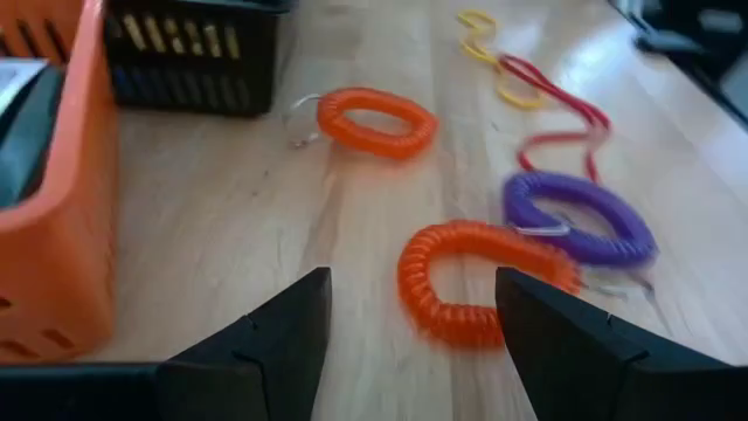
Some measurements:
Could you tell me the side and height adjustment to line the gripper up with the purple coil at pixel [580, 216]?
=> 6.9 cm right and 0.4 cm up
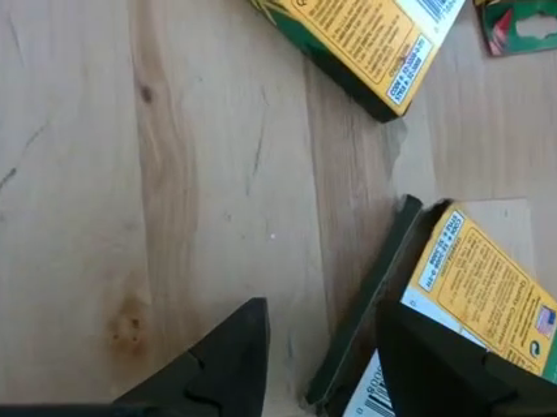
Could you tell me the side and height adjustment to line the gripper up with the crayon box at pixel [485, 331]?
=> 5.2 cm right and 1.4 cm down
